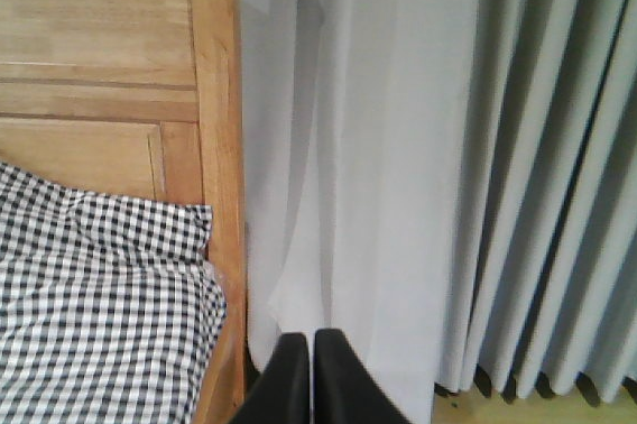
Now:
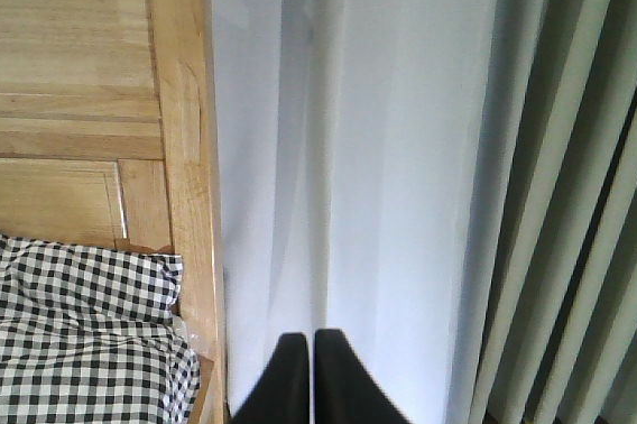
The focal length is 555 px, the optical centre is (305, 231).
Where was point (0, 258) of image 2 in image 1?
[60, 205]
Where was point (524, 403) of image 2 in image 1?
[511, 356]
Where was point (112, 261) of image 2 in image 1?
[153, 210]
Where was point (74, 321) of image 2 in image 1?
[122, 257]
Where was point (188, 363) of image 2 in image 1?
[216, 298]
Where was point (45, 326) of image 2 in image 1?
[99, 259]
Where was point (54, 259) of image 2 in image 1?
[105, 207]
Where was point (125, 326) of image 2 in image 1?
[164, 263]
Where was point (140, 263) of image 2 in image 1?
[176, 212]
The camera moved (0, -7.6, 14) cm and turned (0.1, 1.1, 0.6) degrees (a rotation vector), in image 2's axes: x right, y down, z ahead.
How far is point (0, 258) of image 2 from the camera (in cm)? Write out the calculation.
In image 1: (60, 205)
Lens distortion: small
Without the rotation = (60, 205) rotated by (-0.1, -1.1, -0.6) degrees = (47, 208)
Shift in y = 208 - 258 = -50 px
Pixels from centre = 208 - 231 = -23 px
Depth = (focal length * move down - pixels from centre * move ahead) / shift = (555 * (-7.6) - (-23) * 14) / (-50) = (-4218 - (-322)) / (-50) = -3896 / (-50) = 77.9 cm
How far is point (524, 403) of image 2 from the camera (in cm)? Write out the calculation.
In image 1: (511, 356)
Lens distortion: small
Without the rotation = (511, 356) rotated by (-0.1, -1.1, -0.6) degrees = (500, 354)
Shift in y = 354 - 403 = -49 px
Pixels from centre = 354 - 231 = 123 px
Depth = (focal length * move down - pixels from centre * move ahead) / shift = (555 * (-7.6) - 123 * 14) / (-49) = (-4218 - 1722) / (-49) = -5940 / (-49) = 121.2 cm
